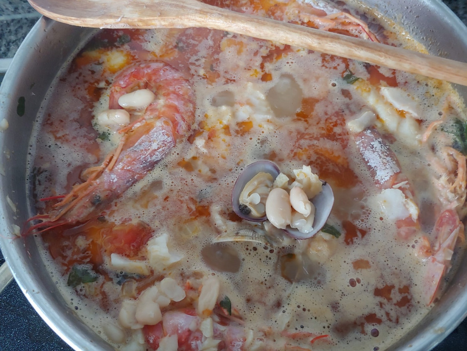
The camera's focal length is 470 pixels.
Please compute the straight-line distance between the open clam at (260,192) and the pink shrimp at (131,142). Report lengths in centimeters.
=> Just about 7.3 cm.
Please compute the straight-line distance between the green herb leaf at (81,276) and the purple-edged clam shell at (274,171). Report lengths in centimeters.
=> Just about 10.8 cm.
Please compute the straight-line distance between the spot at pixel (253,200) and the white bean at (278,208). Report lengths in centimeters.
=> Just about 1.4 cm.
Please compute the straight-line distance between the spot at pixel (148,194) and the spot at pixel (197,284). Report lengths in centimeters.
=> Just about 5.4 cm.
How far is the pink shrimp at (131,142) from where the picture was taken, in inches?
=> About 9.7 in from the camera.
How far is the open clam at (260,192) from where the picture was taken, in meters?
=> The open clam at (260,192) sits about 0.232 m away.
